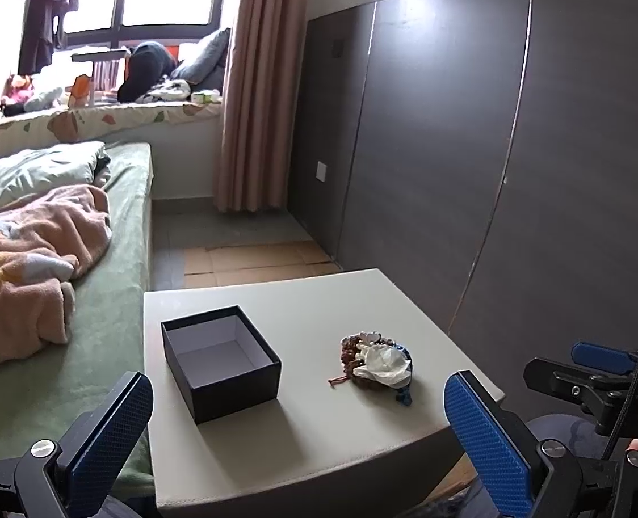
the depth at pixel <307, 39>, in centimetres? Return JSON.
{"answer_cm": 168.0}
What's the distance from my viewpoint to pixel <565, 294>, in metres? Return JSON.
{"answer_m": 0.625}
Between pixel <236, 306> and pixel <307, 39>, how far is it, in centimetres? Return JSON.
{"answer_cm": 179.9}
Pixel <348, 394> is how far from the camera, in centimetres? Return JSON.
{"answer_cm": 40.1}
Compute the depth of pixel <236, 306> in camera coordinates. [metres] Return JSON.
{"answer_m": 0.430}
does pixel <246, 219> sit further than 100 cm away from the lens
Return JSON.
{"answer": true}
